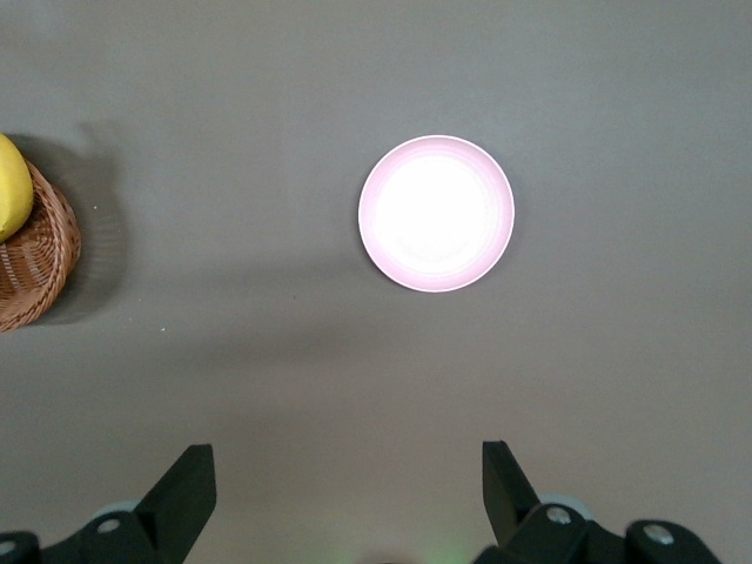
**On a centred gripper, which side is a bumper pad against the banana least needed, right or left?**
right

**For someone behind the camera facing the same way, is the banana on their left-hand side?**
yes

